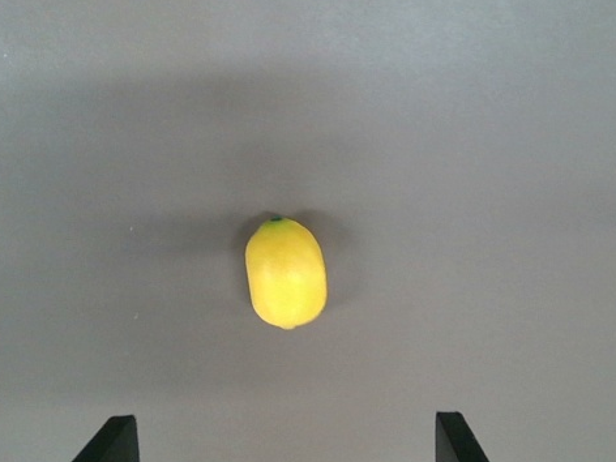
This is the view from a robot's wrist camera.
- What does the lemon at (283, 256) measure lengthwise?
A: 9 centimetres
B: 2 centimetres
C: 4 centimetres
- A
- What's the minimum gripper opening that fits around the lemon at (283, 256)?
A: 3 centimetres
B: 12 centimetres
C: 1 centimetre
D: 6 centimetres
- D
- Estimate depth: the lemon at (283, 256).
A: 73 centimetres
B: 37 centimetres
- B
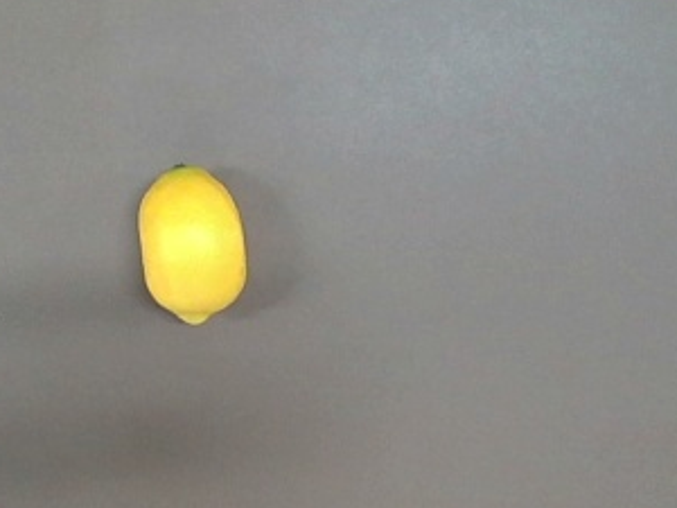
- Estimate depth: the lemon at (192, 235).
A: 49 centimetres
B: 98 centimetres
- A
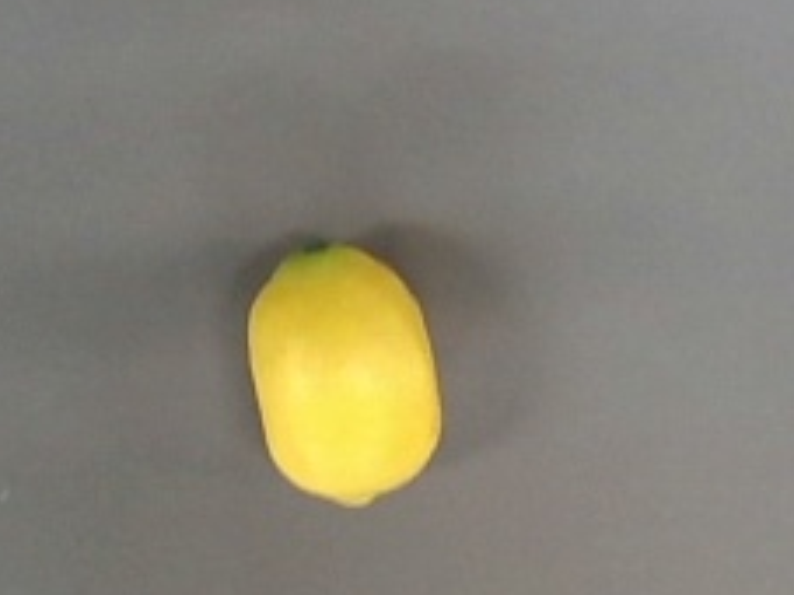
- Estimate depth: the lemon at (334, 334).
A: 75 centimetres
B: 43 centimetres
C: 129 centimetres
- B
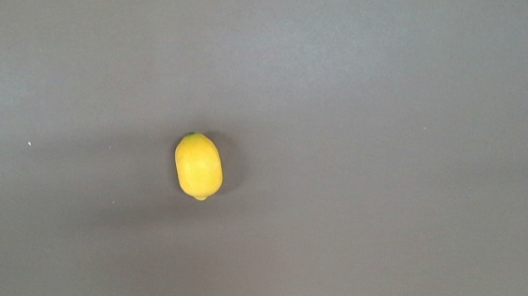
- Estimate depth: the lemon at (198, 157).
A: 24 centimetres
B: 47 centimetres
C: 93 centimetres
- B
